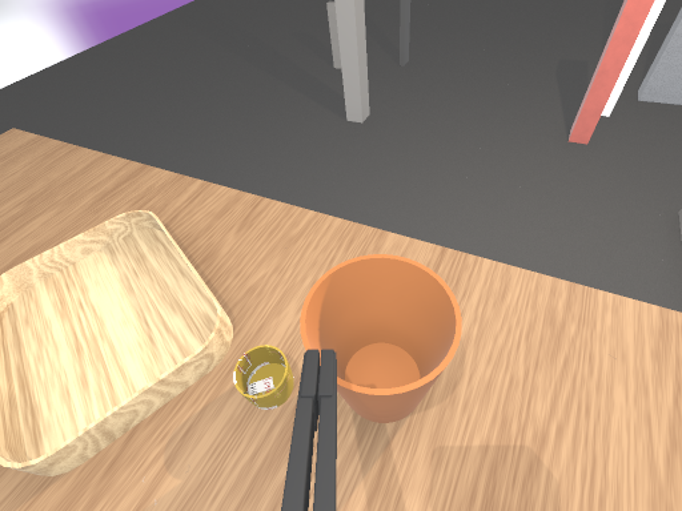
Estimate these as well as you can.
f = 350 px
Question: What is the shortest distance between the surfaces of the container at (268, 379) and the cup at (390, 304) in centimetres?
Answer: 3.1

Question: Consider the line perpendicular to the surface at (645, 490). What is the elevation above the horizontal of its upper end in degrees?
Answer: 90

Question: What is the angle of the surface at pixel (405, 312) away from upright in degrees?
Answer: 8

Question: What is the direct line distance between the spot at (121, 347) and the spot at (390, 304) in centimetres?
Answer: 23.9

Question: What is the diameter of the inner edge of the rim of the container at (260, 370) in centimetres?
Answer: 3.6

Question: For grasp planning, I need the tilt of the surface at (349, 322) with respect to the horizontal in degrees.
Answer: 82

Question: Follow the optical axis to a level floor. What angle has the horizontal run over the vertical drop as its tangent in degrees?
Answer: 41

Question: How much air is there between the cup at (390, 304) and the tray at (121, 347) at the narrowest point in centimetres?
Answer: 9.4

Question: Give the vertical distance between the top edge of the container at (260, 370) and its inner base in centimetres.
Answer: 2.7

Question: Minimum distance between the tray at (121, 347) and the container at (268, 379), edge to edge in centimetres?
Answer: 3.0

